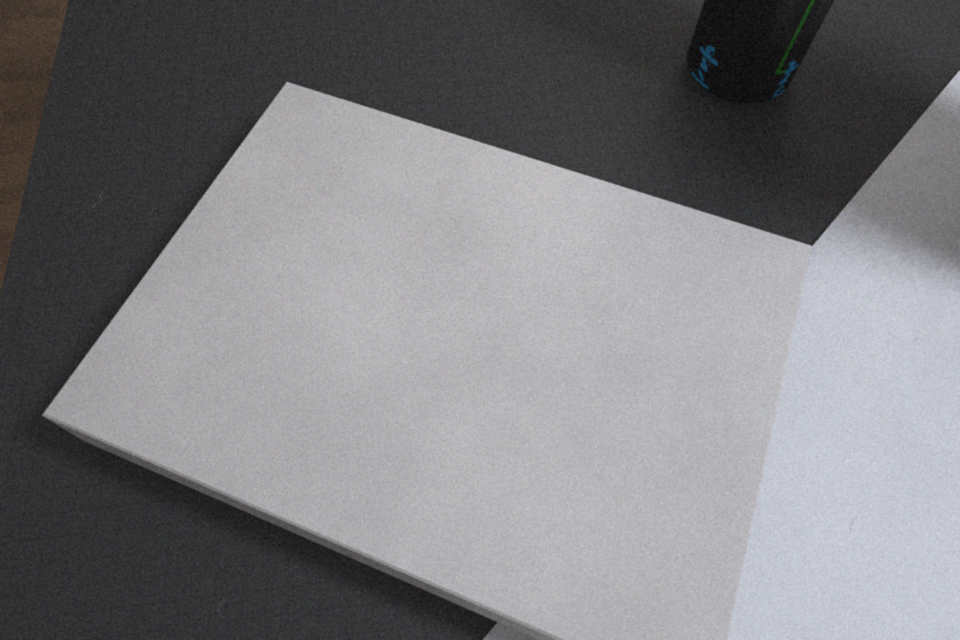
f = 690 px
whats closer to the camera point 284,482 or point 534,146
Point 284,482
Compute the depth of the box near 460,371 in camera coordinates.
Approximately 23.8 centimeters
What's the range from the camera to point 374,323?
Approximately 24.6 centimeters
